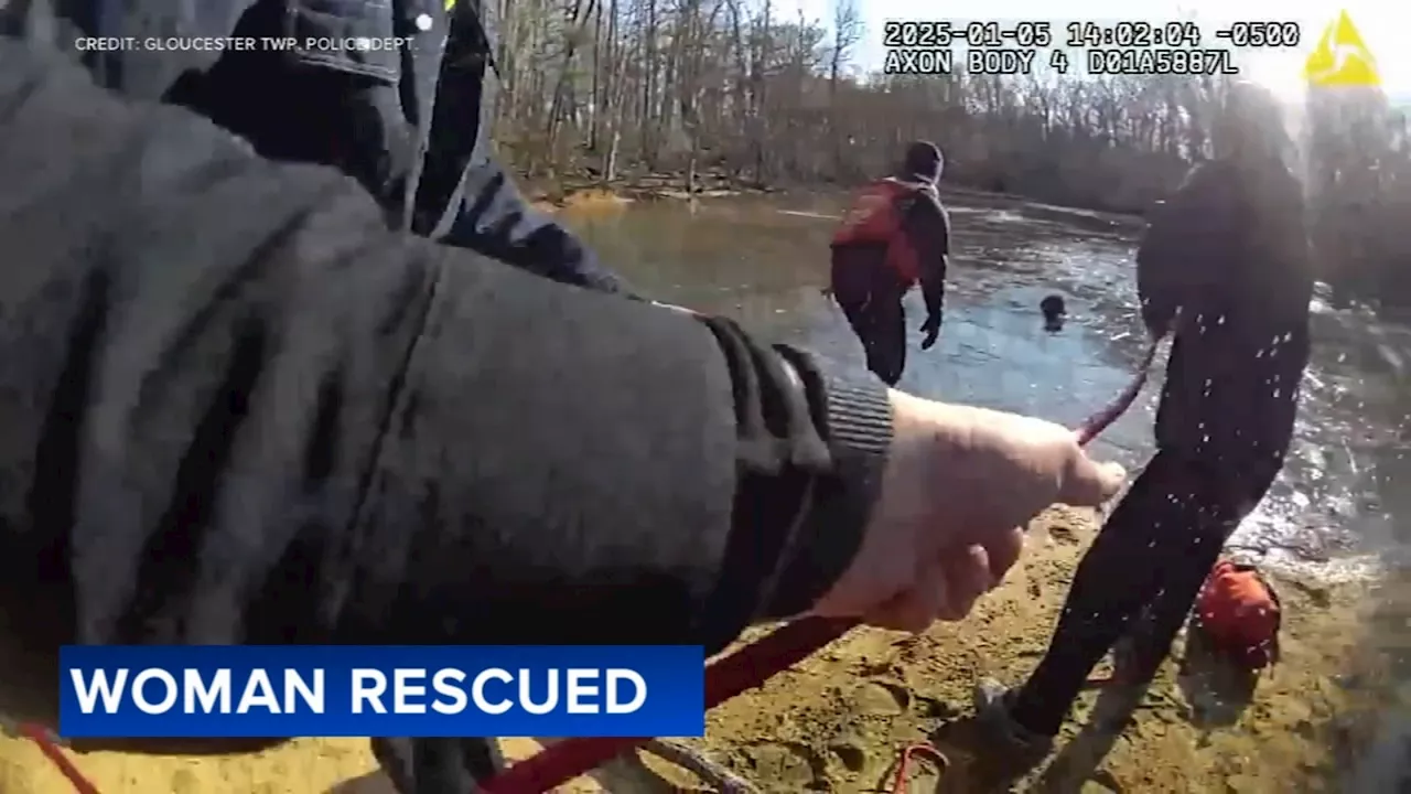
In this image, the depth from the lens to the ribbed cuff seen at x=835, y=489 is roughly 67.9 cm.
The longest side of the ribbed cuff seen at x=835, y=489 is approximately 9.0 cm.
